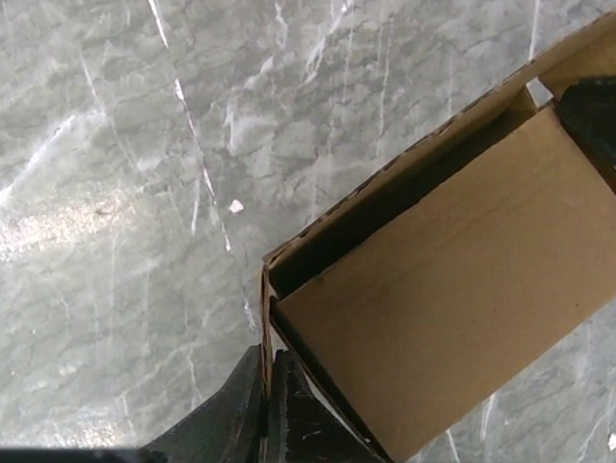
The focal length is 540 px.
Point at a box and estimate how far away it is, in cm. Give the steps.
Location: (494, 236)
Opposite edges: (447, 123), (592, 312)
Size in the image = √((592 - 447)² + (312 - 123)²) = 238 px
Actual size ≈ 7.2 cm
Distance from the camera = focal length · actual size / size in the image = 540 · 7.2 / 238 = 16.3 cm
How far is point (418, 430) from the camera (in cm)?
15.8
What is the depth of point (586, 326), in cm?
28.7
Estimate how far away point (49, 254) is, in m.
0.233
